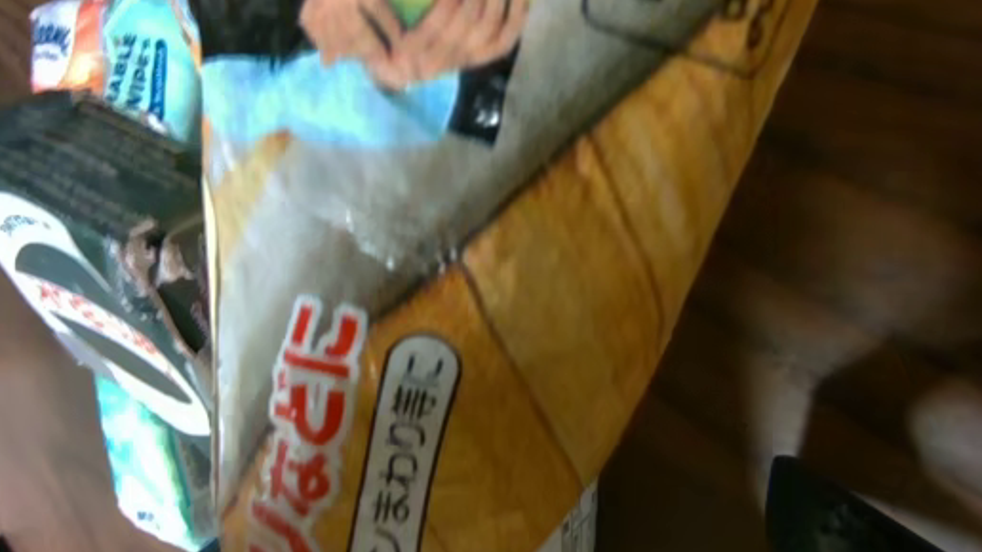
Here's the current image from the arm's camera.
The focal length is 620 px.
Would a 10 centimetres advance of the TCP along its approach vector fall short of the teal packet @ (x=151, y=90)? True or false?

False

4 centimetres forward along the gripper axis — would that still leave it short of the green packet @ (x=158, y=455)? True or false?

True

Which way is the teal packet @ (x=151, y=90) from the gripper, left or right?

Left

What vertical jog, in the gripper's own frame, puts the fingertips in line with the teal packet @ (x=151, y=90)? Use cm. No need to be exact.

Up 6 centimetres

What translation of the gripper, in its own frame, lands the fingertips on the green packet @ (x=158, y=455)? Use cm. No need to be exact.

Left 11 centimetres, down 5 centimetres, forward 8 centimetres

